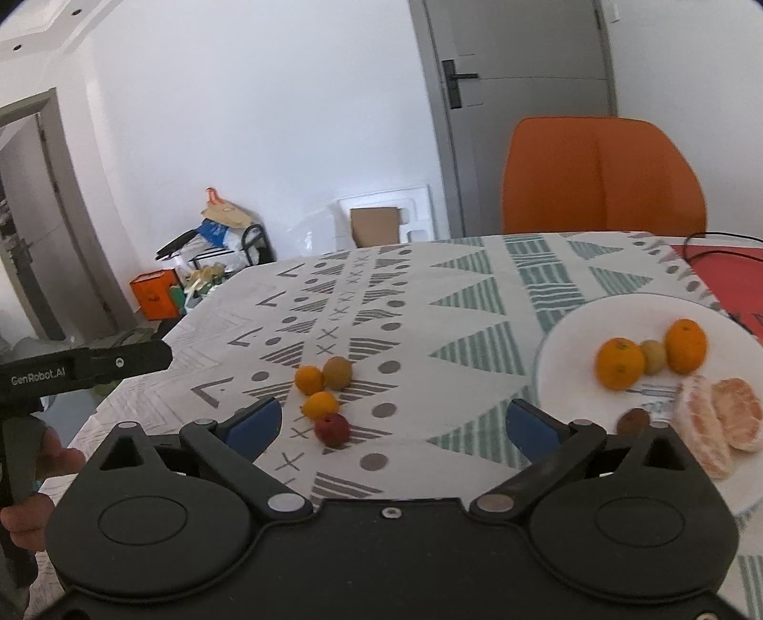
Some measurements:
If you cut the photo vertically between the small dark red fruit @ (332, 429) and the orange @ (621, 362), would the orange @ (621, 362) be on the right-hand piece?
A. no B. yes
B
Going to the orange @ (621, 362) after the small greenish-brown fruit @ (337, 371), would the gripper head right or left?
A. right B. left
A
